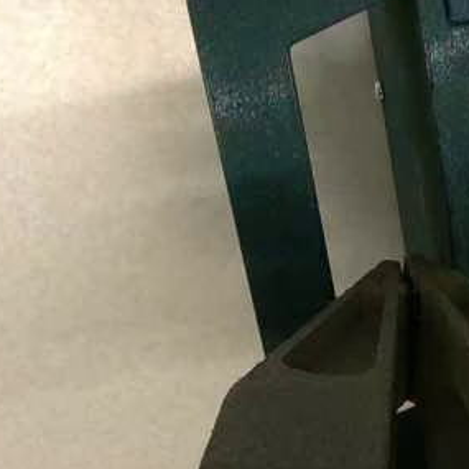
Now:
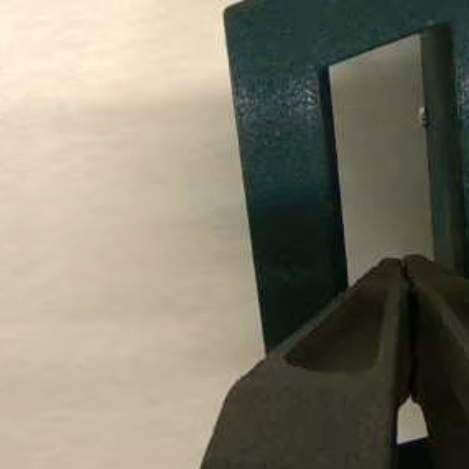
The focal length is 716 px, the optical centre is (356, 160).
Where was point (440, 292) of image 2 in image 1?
on the gripper
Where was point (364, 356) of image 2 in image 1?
on the gripper
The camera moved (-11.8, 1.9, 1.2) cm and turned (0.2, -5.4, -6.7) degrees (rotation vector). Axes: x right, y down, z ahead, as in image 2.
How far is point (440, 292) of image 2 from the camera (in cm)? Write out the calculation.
Match in image 1: it moves with the camera, so can't triangulate
Depth ≈ 11.5 cm
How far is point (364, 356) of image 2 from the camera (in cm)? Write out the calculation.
Match in image 1: it moves with the camera, so can't triangulate
Depth ≈ 9.2 cm
